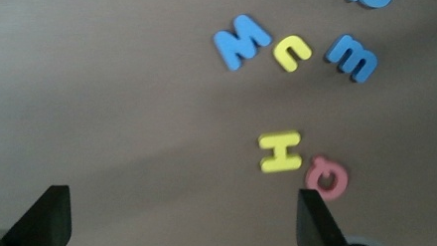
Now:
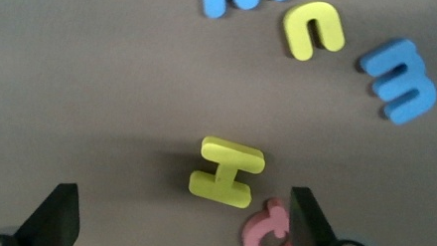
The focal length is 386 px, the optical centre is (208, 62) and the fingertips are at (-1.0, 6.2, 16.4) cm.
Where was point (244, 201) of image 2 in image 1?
[297, 163]
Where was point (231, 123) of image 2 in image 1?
[271, 121]
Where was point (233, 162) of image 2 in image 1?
[281, 143]
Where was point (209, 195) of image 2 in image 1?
[275, 168]
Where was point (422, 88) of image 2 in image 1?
[366, 56]
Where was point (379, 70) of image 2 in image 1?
[338, 57]
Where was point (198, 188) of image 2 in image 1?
[267, 167]
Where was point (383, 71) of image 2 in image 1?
[340, 57]
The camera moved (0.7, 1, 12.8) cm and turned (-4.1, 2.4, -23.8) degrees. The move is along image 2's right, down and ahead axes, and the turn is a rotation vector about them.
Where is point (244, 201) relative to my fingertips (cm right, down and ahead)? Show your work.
In image 1: (297, 163)
Lens distortion: small
Corrected for the turn = (297, 163) rotated by (4.1, -2.4, 23.8) degrees = (238, 157)
Shift in y = 157 − 201 = -44 px
Pixels from centre = 157 − 62 = 95 px
Depth = (focal length × move down − pixels from centre × move ahead) ÷ shift = (386 × 1 − 95 × 12.8) ÷ (-44) = (386 − 1216) ÷ (-44) = -830 ÷ (-44) = 18.9 cm
Right of the camera = (x − centre x) × depth ÷ focal length = (244 − 208) × 18.9 ÷ 386 = 1.8 cm
Down from the camera = (y − centre y) × depth ÷ focal length = (201 − 62) × 18.9 ÷ 386 = 6.8 cm
Offset = (right, down, depth) − fingertips = (1.8, 6.8, 18.9) − (-1.0, 6.2, 16.4) = (2.8, 0.6, 2.5) cm
Between the fingers? no
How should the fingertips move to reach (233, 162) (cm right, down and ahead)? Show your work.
In image 1: (281, 143)
Lens distortion: small
Corrected for the turn = (281, 143) rotated by (4.1, -2.4, 23.8) degrees = (231, 134)
Shift in y = 134 − 162 = -28 px
Pixels from centre = 134 − 62 = 72 px
Depth = (focal length × move down − pixels from centre × move ahead) ÷ shift = (386 × 1 − 72 × 12.8) ÷ (-28) = (386 − 921.6) ÷ (-28) = -535.6 ÷ (-28) = 19.1 cm
Right of the camera = (x − centre x) × depth ÷ focal length = (233 − 208) × 19.1 ÷ 386 = 1.2 cm
Down from the camera = (y − centre y) × depth ÷ focal length = (162 − 62) × 19.1 ÷ 386 = 4.9 cm
Offset = (right, down, depth) − fingertips = (1.2, 4.9, 19.1) − (-1.0, 6.2, 16.4) = (2.2, -1.3, 2.7) cm
Between the fingers? no
